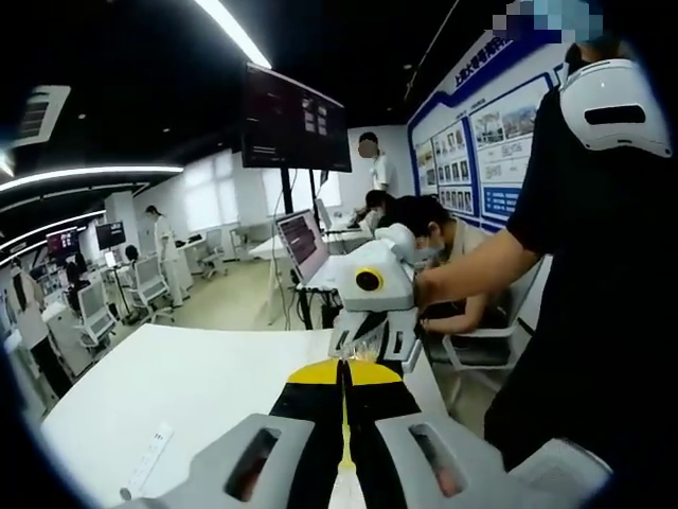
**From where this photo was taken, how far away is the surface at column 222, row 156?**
about 13.6 feet

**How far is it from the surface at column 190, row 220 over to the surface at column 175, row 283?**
about 7.9 feet

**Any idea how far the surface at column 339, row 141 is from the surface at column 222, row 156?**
about 14.9 feet

